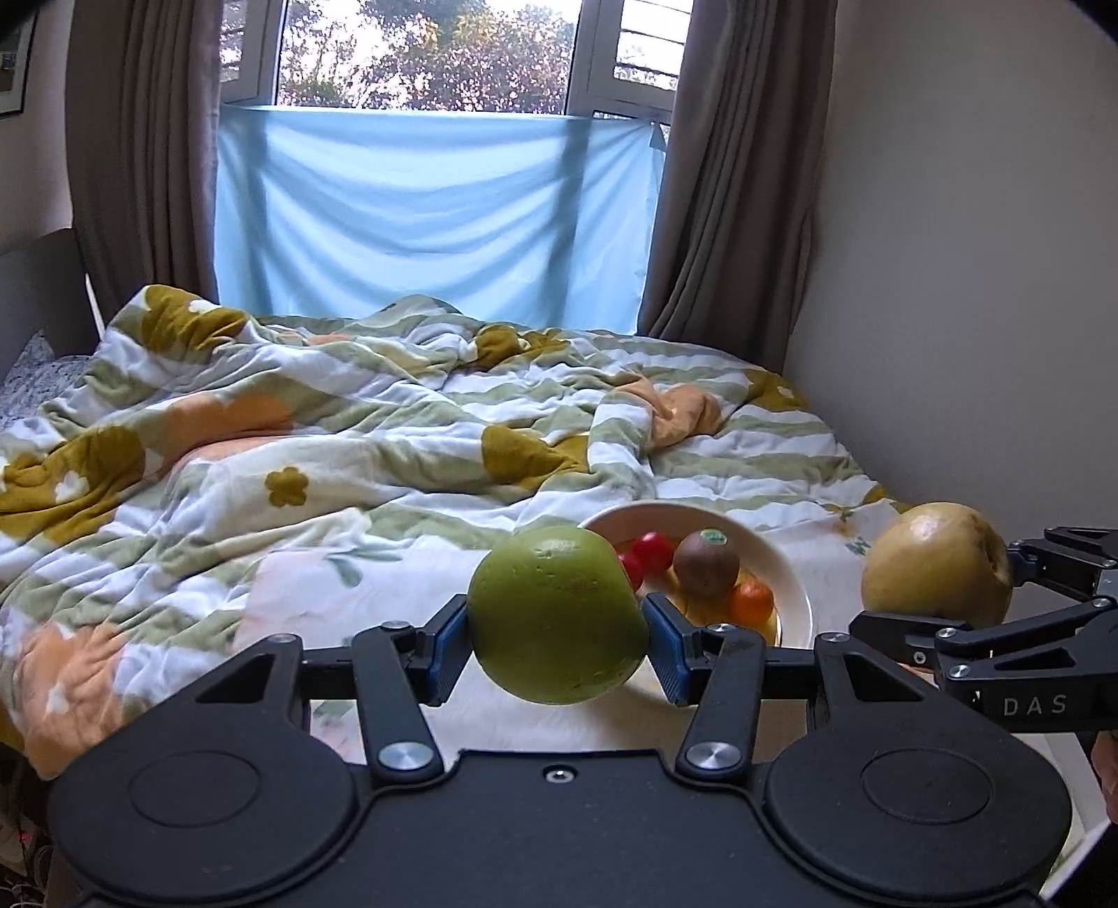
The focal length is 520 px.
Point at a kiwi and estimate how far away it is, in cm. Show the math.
Pixel: (704, 562)
Edges: (694, 533), (718, 596)
Size in the image = sqrt((718 - 694)**2 + (596 - 533)**2) = 67 px
Physical size ~ 5.0 cm
Depth = focal length * physical size / size in the image = 520 * 5.0 / 67 = 38.8 cm
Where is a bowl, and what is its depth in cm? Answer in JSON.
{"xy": [627, 522], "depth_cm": 41.4}
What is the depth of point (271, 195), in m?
1.10
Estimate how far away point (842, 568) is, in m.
0.43
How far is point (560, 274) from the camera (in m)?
1.43
